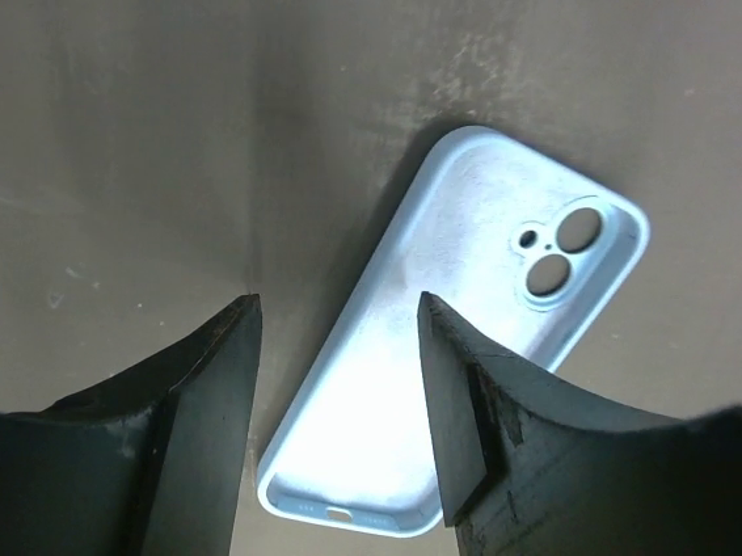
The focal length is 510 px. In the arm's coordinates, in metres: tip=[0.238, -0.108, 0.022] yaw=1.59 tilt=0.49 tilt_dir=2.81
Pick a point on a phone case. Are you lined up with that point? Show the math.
Phone case: pixel (346, 463)
Spot straight below the gripper: (331, 288)
Gap right in the picture ≈ 0.006 m
Gap up in the picture ≈ -0.078 m
Picture right, in the arm's axes = (cos(yaw), sin(yaw)) = (cos(1.59), sin(1.59)) = (-0.019, 1.000)
Picture up, in the arm's axes = (-sin(yaw), cos(yaw)) = (-1.000, -0.019)
Move = gap right * picture right + gap up * picture up = 0.006 * (-0.019, 1.000) + (-0.078) * (-1.000, -0.019) = (0.078, 0.007) m
New position = tip + move = (0.238, -0.108) + (0.078, 0.007) = (0.316, -0.101) m
Distance to move = sqrt(0.078^2 + 0.007^2) = 0.078 m
Lined up (within 0.02 m)? 0.078 >= 0.02, so no
